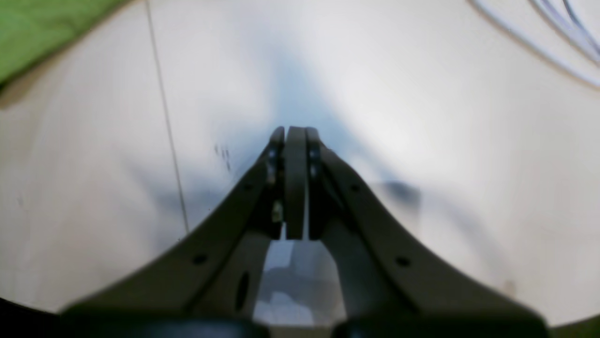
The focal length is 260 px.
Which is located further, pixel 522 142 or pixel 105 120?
pixel 105 120

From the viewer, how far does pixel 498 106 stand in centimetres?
12.8

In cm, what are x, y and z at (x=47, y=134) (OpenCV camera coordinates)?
(-18.0, -2.4, 18.0)

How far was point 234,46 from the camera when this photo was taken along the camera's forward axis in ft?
0.48

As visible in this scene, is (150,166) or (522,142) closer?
(522,142)

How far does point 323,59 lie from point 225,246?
0.11m

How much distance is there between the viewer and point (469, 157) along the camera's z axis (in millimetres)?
134

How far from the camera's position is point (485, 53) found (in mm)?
126

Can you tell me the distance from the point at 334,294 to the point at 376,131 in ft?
0.34

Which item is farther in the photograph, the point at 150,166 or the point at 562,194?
the point at 150,166

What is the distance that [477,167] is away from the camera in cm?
13.4

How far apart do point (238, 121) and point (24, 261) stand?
21.9 centimetres

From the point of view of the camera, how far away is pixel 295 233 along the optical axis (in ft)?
0.32

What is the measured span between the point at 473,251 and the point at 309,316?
0.10 meters

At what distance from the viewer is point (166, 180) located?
0.548 ft

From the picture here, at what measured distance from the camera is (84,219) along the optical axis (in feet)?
0.61

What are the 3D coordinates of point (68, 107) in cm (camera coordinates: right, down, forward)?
(-15.8, -4.2, 17.3)

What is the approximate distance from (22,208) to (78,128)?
89 mm

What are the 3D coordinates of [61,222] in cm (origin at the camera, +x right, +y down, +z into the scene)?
(-17.8, 4.0, 18.9)

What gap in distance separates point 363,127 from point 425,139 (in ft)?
0.11

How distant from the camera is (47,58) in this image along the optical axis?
0.560 feet
